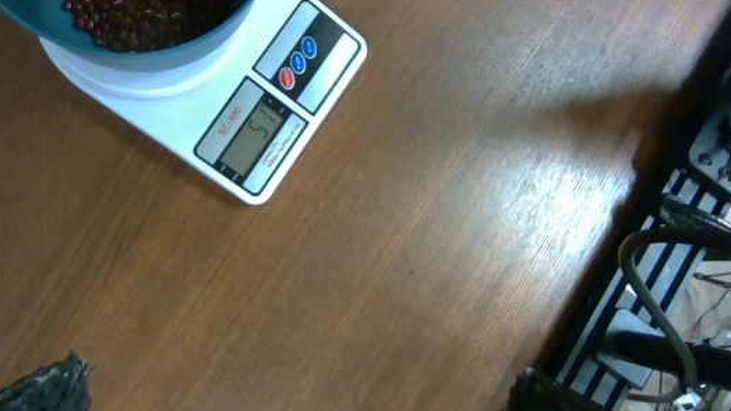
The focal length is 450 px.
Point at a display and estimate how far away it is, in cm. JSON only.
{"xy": [260, 127], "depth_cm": 32.4}
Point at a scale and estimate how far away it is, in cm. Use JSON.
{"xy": [232, 109], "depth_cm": 31.8}
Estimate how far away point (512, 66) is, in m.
0.374
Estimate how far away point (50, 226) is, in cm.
31.9
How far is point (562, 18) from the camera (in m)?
0.383
